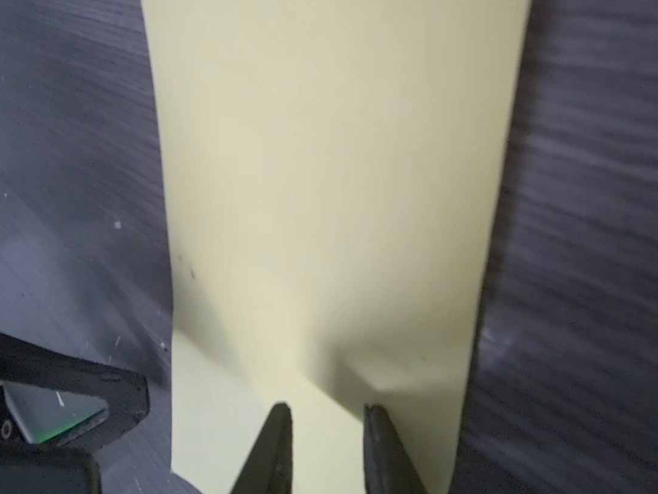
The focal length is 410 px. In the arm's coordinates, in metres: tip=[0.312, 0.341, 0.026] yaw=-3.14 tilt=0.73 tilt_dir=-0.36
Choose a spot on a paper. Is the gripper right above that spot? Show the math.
Paper: pixel (340, 139)
Where the gripper would land: (346, 405)
Offset right in the picture ≈ 0.001 m
Offset up in the picture ≈ 0.062 m
Picture right, in the arm's axes = (cos(yaw), sin(yaw)) = (cos(-3.14), sin(-3.14)) = (-1.000, -0.002)
Picture up, in the arm's axes = (-sin(yaw), cos(yaw)) = (0.002, -1.000)
Move = offset right · picture right + offset up · picture up = 0.001 · (-1.000, -0.002) + 0.062 · (0.002, -1.000) = (-0.001, -0.062) m
Target = tip + move = (0.312, 0.341) + (-0.001, -0.062) = (0.311, 0.279) m
Distance to move = √((-0.001)² + (-0.062)²) = 0.062 m
Lined up (within 0.02 m)? 0.062 ≥ 0.02, so no
